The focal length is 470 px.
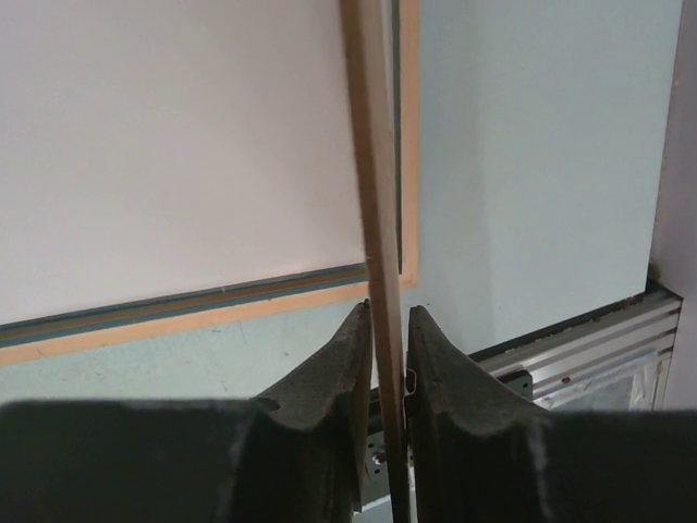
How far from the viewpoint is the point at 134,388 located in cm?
39.6

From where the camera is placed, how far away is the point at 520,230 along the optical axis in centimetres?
42.8

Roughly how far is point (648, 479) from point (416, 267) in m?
0.37

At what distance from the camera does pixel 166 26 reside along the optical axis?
0.30 m

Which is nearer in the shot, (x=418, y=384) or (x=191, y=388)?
(x=418, y=384)

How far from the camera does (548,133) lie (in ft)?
1.29

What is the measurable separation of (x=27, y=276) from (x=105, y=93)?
0.14 meters

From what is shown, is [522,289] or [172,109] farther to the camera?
[522,289]

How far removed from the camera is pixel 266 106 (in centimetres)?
32.9

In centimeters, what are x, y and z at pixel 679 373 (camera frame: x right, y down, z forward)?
(43.2, 14.6, 57.0)

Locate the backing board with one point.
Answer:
[370,131]

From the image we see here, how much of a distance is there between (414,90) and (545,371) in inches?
13.84

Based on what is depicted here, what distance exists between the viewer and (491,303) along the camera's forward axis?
455mm

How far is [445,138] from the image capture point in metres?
0.37

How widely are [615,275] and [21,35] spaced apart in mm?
538

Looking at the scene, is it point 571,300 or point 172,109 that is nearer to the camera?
point 172,109

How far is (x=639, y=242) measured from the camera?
476 millimetres

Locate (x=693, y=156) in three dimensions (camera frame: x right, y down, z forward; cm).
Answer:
(36.4, -11.1, 45.9)
